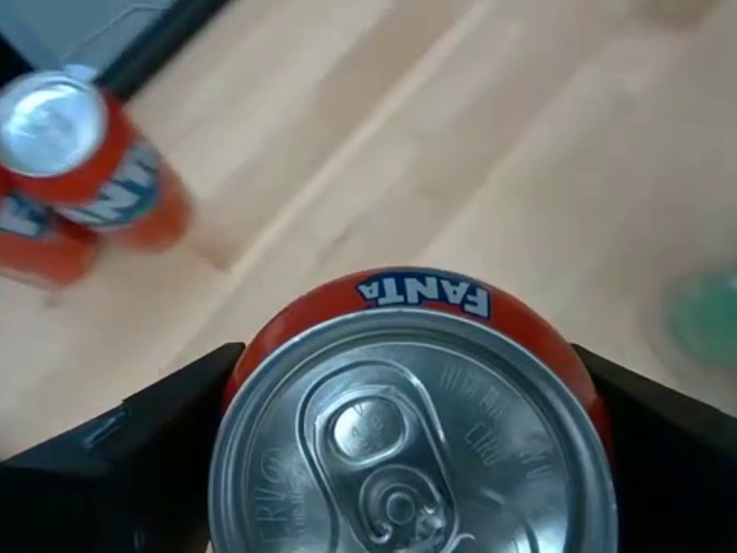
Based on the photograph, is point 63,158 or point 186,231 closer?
point 63,158

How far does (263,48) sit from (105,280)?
0.211 metres

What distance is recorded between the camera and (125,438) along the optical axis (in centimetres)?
6.3

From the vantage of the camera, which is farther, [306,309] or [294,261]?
[294,261]

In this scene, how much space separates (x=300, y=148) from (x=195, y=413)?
0.308 meters

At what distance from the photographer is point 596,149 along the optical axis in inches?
14.61

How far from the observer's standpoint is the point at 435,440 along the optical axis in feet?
0.220

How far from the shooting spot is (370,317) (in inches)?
2.73

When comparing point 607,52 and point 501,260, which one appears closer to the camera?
point 501,260

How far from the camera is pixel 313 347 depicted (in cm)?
6.9

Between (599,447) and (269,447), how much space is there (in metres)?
0.044

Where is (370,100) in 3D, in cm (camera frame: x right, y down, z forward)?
(0.1, -13.1, 37.2)

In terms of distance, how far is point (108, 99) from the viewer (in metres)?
0.238

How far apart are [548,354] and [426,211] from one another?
0.288 m

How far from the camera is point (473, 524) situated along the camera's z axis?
0.217 ft

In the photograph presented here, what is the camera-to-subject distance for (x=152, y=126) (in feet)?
1.185

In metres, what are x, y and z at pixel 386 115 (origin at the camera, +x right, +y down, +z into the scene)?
(0.012, -0.119, 0.370)

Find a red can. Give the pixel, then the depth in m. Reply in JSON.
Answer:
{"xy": [410, 446], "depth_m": 0.067}
